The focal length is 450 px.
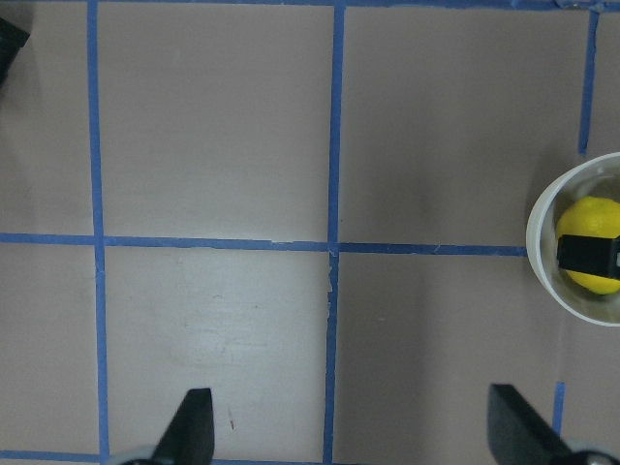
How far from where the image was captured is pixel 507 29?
43.2cm

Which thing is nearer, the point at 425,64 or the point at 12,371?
the point at 425,64

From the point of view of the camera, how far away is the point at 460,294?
46.0 centimetres

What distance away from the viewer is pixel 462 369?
46.9cm

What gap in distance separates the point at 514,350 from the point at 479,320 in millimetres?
50

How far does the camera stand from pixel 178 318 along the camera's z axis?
1.537ft

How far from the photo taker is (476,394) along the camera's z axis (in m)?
0.47

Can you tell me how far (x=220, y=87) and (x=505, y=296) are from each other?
356mm

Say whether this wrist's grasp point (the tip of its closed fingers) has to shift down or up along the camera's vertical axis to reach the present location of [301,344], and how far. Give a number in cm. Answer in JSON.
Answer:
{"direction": "down", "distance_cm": 5.7}

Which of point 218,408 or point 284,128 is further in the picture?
point 218,408

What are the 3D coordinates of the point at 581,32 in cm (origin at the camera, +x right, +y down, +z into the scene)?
(25.9, -19.5, 43.1)

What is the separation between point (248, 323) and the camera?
0.47m

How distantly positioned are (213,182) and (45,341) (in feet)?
0.81

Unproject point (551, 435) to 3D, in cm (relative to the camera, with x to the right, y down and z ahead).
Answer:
(6.0, 5.0, 11.2)

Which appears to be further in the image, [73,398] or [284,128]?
[73,398]

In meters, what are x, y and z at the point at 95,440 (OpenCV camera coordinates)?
(-0.235, 0.223, 0.485)

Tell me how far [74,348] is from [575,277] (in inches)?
19.89

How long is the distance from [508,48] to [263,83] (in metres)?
0.24

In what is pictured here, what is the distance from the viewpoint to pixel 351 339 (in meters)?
0.47

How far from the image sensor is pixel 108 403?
480 mm

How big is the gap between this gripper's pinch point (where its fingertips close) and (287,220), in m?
0.31

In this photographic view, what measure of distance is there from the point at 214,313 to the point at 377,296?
0.17 meters

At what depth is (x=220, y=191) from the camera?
1.488 feet

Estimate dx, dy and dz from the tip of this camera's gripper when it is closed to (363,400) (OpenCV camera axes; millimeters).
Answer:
(42, 118, 314)

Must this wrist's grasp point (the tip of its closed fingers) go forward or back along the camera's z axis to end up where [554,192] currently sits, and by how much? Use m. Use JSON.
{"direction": "forward", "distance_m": 0.215}
